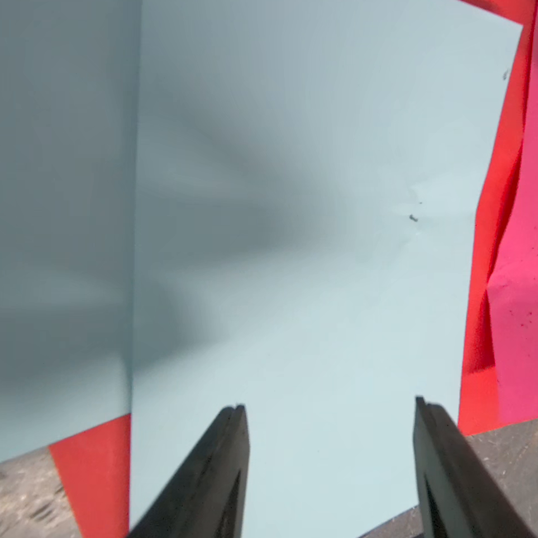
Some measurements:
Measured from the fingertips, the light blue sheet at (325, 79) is 100 mm away.
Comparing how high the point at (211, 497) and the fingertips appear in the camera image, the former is lower.
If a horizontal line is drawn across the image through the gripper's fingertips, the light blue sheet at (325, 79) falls above it.
